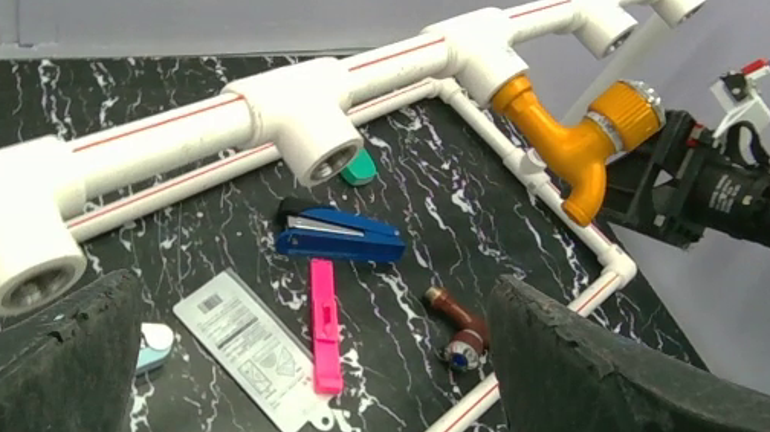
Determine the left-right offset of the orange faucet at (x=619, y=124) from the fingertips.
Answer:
Right by 174 millimeters
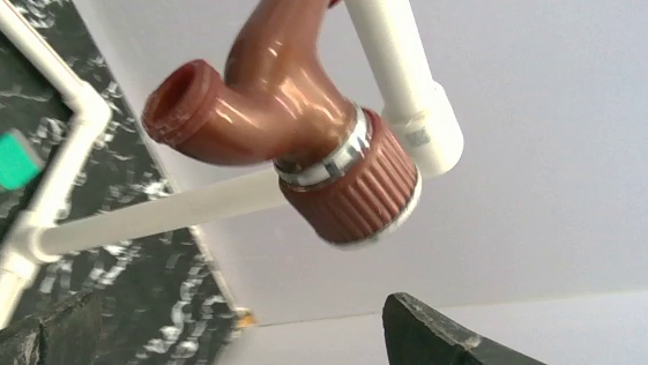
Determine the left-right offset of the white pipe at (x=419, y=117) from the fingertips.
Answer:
Right by 85 millimeters
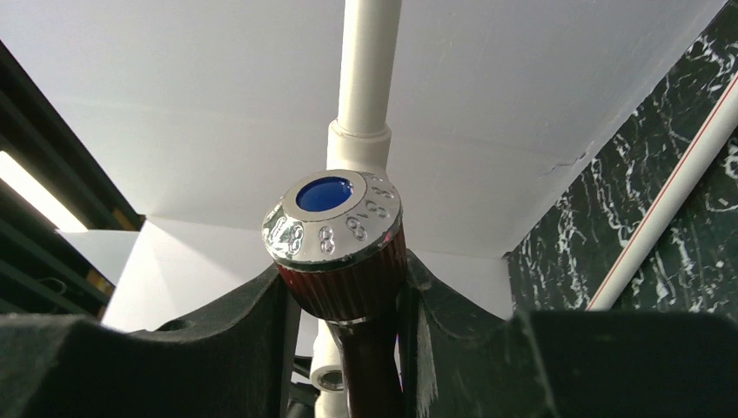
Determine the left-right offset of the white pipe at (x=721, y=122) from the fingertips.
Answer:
Right by 367 millimeters
